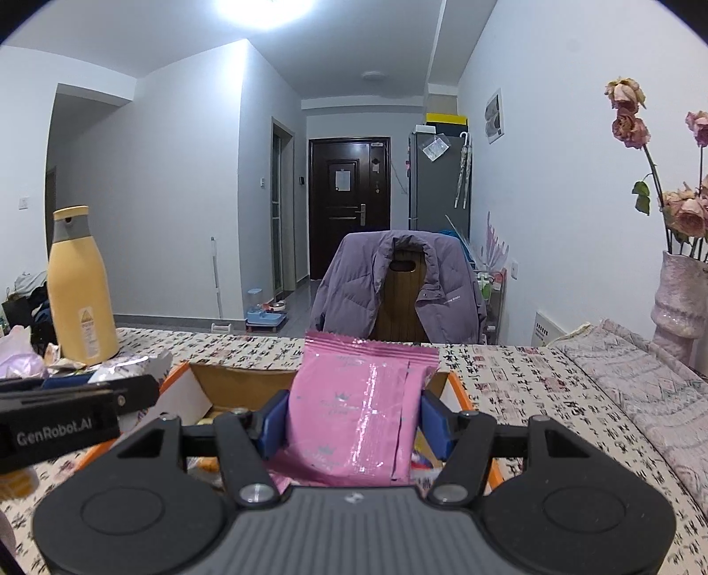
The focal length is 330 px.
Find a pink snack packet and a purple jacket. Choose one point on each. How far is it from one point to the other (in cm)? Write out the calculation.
Pink snack packet: pixel (355, 392), depth ≈ 13.6 cm
Purple jacket: pixel (451, 308), depth ≈ 110.5 cm
Difference across the image ≈ 33.9 cm
Depth difference = 110.5 - 13.6 = 96.9 cm
Distance = sqrt(difference across the image^2 + depth difference^2) = sqrt(33.9^2 + 96.9^2) = 102.7 cm
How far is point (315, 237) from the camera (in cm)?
470.7
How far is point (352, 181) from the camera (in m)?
4.43
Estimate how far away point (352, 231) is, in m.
4.64
